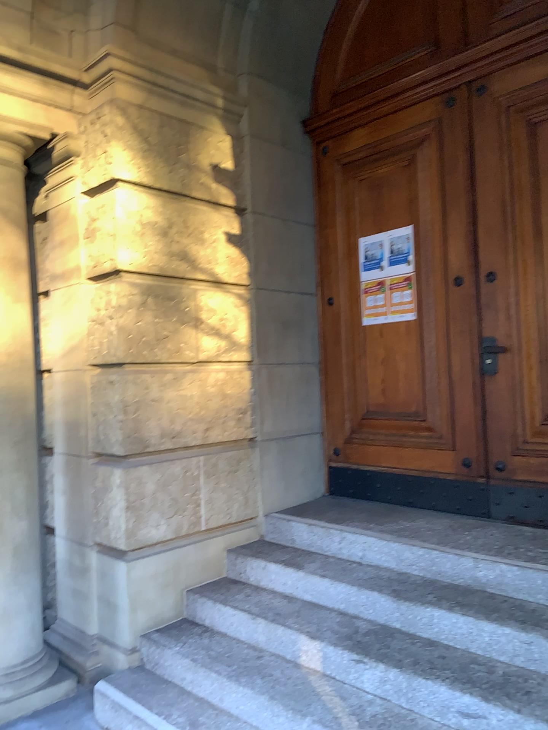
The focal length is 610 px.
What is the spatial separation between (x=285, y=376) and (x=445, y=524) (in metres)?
1.43

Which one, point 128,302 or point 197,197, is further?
point 197,197

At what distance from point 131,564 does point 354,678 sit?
133cm

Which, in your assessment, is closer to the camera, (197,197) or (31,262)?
(31,262)

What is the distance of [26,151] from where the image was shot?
334cm

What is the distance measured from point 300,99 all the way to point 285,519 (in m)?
2.95

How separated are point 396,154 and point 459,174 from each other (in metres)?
0.51

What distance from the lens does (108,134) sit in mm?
3475

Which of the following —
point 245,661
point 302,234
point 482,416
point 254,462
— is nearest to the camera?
point 245,661

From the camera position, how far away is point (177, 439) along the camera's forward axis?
11.8ft

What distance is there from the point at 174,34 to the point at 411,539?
331cm

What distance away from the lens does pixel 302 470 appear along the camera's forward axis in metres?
4.28

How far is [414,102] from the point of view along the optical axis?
12.6ft

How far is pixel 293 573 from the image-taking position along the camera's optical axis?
3.35 m

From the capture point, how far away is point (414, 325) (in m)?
3.87

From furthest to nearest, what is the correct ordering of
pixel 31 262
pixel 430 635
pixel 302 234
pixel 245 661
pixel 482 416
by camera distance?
pixel 302 234 → pixel 482 416 → pixel 31 262 → pixel 245 661 → pixel 430 635

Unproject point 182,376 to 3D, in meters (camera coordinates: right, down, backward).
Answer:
(-0.54, 0.12, -3.62)

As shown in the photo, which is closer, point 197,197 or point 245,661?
point 245,661

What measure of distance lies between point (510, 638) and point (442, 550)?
0.61 meters

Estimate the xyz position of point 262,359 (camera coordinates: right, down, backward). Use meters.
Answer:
(-0.07, 0.02, -4.05)

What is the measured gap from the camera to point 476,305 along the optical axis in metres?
3.57

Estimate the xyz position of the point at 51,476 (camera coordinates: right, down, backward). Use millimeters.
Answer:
(-1377, 742, -3766)

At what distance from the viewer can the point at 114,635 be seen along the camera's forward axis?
336 centimetres
